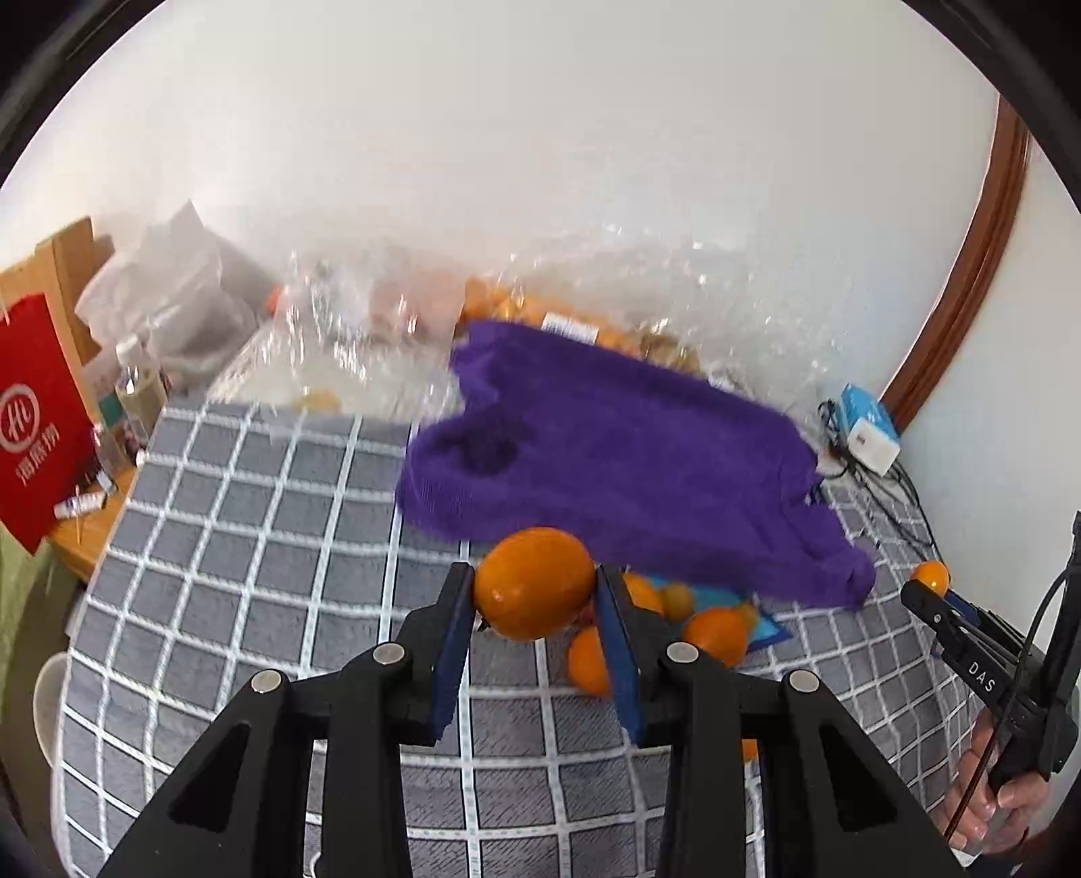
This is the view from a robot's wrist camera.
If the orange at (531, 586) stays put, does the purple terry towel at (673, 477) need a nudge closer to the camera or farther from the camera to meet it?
closer
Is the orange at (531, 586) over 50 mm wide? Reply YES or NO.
NO
